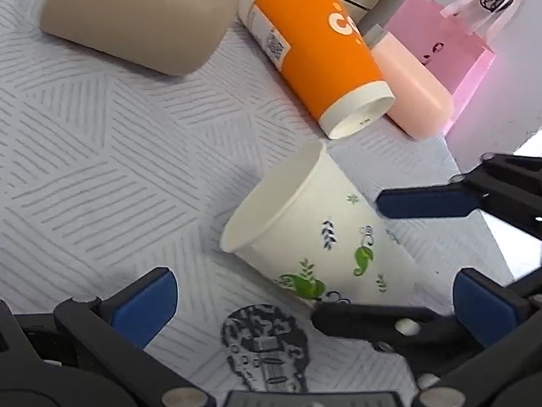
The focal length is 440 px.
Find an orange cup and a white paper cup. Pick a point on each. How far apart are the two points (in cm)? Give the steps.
Orange cup: pixel (293, 12), depth ≈ 31.4 cm
White paper cup: pixel (306, 229), depth ≈ 17.5 cm
Gap in the image plane ≈ 14.2 cm
Depth gap = 31.4 − 17.5 = 13.9 cm
Total distance = √(gap in the image plane² + depth gap²) = √(14.2² + 13.9²) = 19.9 cm
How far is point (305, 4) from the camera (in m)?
0.314
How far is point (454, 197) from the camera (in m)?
0.223
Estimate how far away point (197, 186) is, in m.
0.227
